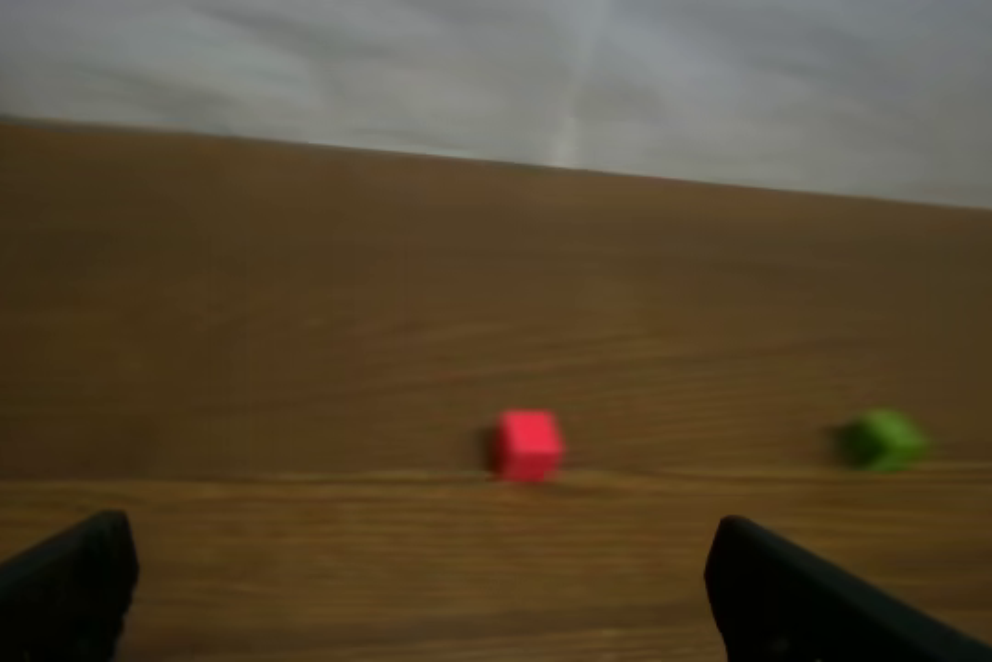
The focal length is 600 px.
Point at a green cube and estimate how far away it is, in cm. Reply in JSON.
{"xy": [879, 438], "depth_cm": 35.4}
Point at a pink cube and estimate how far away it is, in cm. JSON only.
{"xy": [528, 444], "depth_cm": 30.6}
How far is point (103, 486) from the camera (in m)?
0.28
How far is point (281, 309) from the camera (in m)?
0.40
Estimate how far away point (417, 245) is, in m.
0.48
